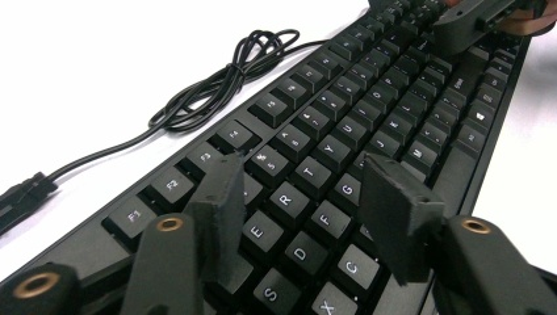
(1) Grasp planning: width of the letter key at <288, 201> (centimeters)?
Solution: 1.6 cm
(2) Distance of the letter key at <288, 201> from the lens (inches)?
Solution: 4.9 in
